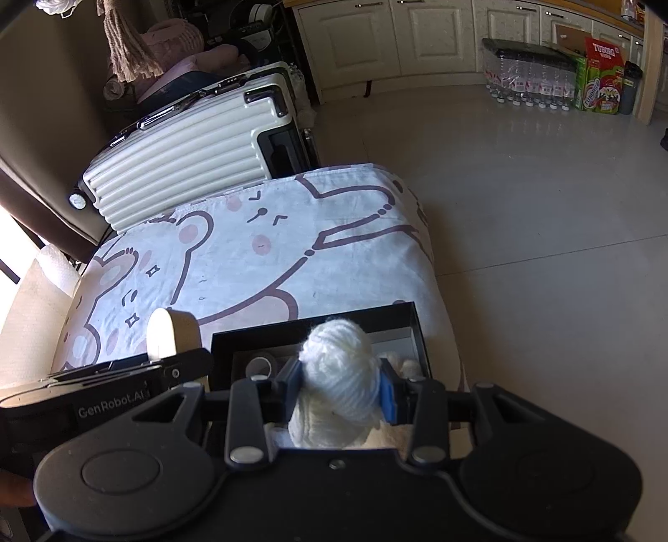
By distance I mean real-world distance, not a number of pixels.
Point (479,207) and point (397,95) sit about 77.4 cm from each other.
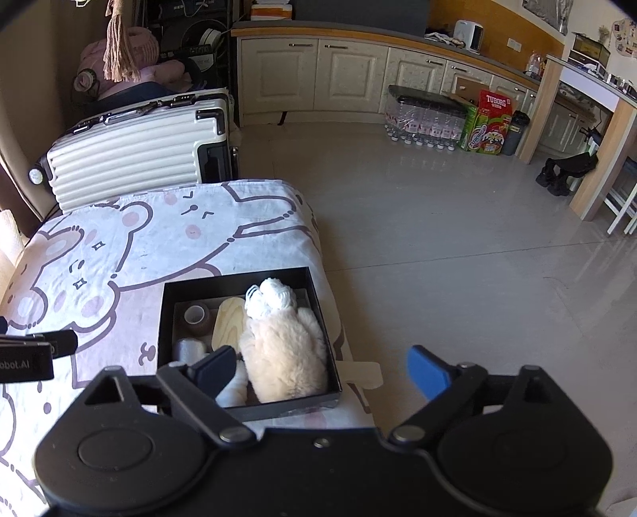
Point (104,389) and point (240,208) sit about 54.3 cm from each other.
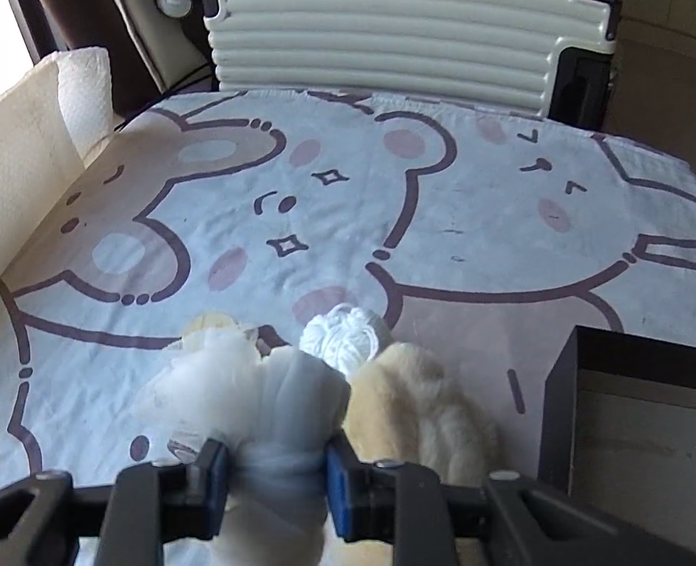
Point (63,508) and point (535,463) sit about 31.4 cm from each other.
